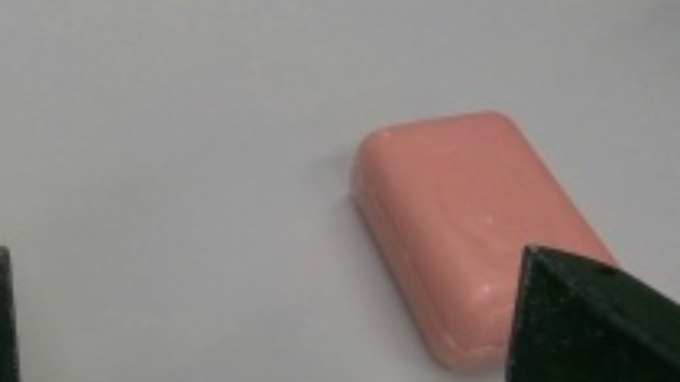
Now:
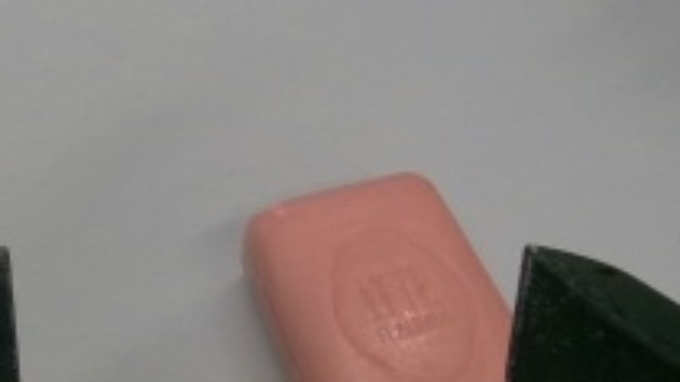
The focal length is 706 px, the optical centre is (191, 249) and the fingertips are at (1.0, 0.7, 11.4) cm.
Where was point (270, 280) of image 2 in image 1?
[382, 184]
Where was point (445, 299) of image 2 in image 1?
[527, 200]
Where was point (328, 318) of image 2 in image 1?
[434, 209]
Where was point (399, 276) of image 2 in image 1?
[491, 183]
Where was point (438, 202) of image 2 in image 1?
[518, 134]
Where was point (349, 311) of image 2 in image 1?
[452, 205]
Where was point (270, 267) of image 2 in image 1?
[382, 173]
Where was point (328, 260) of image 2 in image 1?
[432, 169]
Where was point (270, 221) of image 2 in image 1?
[380, 140]
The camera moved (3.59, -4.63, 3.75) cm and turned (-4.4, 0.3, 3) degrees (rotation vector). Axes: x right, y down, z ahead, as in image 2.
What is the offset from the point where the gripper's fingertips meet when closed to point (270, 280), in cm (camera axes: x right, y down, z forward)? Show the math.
Match in image 1: (382, 184)
Lens distortion: small
Corrected for the turn = (382, 184) rotated by (4.4, -0.3, -3) degrees = (375, 119)
Shift in y = 119 - 280 = -161 px
Pixels from centre = 119 - 249 = -130 px
Depth = (focal length * move down - pixels from centre * move ahead) / shift = (706 * (-4.63) - (-130) * 3.75) / (-161) = (-3268.78 - (-487.5)) / (-161) = -2781.28 / (-161) = 17.3 cm
Right of the camera = (x - centre x) * depth / focal length = (270 - 191) * 17.3 / 706 = 1.9 cm
Down from the camera = (y - centre y) * depth / focal length = (280 - 249) * 17.3 / 706 = 0.8 cm
Offset = (right, down, depth) - fingertips = (1.9, 0.8, 17.3) - (1.0, 0.7, 11.4) = (0.9, 0.1, 5.9) cm
Between the fingers? no
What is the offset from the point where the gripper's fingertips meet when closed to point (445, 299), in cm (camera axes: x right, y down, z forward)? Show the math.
Match in image 1: (527, 200)
Lens distortion: small
Corrected for the turn = (527, 200) rotated by (4.4, -0.3, -3) degrees = (521, 128)
Shift in y = 128 - 299 = -171 px
Pixels from centre = 128 - 249 = -121 px
Depth = (focal length * move down - pixels from centre * move ahead) / shift = (706 * (-4.63) - (-121) * 3.75) / (-171) = (-3268.78 - (-453.75)) / (-171) = -2815.03 / (-171) = 16.5 cm
Right of the camera = (x - centre x) * depth / focal length = (445 - 191) * 16.5 / 706 = 5.9 cm
Down from the camera = (y - centre y) * depth / focal length = (299 - 249) * 16.5 / 706 = 1.2 cm
Offset = (right, down, depth) - fingertips = (5.9, 1.2, 16.5) - (1.0, 0.7, 11.4) = (4.9, 0.5, 5.1) cm
Between the fingers? no
